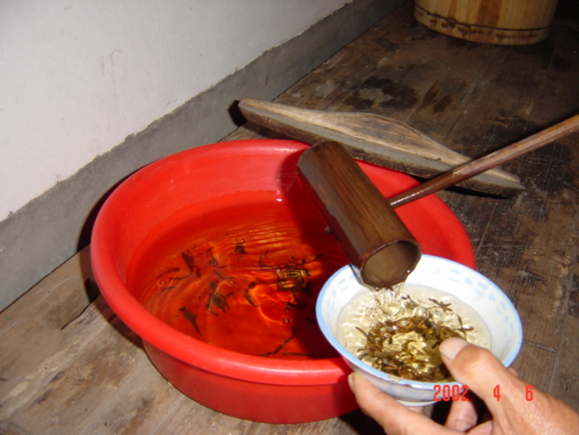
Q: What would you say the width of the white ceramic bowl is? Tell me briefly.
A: Maybe 6 inches.
